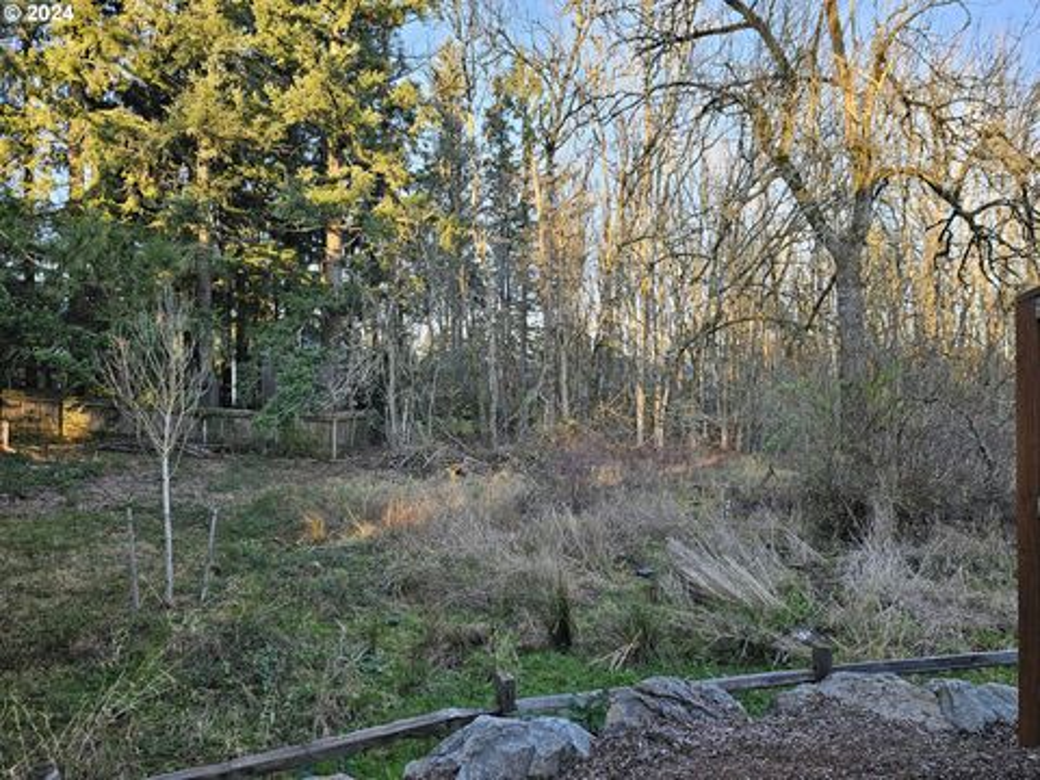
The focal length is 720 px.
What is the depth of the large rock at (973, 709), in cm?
314.3
